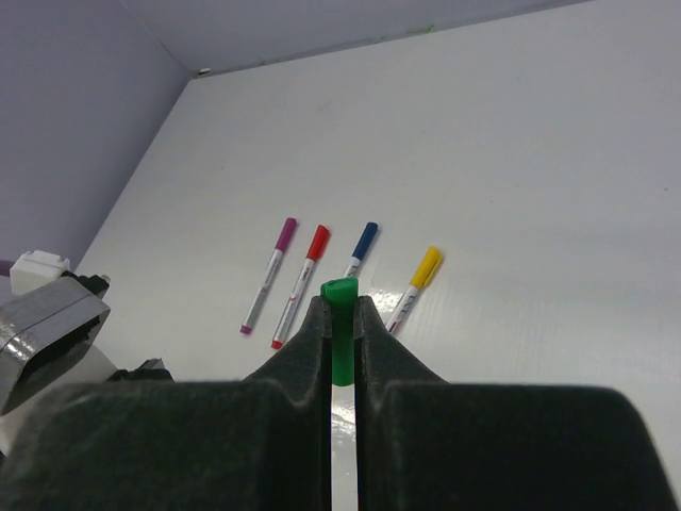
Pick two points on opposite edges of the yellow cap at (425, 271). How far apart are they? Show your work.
Actual size ≈ 3.9 cm
Endpoints: (417, 286), (438, 249)
Size in the image = √((438 - 417)² + (286 - 249)²) = 43 px
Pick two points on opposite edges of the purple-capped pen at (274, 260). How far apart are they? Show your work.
Actual size ≈ 14.1 cm
Endpoints: (244, 334), (293, 218)
Size in the image = √((293 - 244)² + (334 - 218)²) = 126 px
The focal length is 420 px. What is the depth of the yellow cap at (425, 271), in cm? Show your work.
Depth = focal length × actual size / size in the image = 420 × 3.9 / 43 = 38.1 cm
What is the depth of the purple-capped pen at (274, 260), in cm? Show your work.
Depth = focal length × actual size / size in the image = 420 × 14.1 / 126 = 47.0 cm
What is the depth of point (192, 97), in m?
0.772
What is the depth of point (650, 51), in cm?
38.4
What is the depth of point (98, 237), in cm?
69.2
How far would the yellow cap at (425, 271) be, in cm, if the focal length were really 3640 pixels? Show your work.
Depth = focal length × actual size / size in the image = 3640 × 3.9 / 43 = 330.1 cm
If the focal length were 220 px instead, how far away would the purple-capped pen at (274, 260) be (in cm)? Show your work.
Depth = focal length × actual size / size in the image = 220 × 14.1 / 126 = 24.6 cm
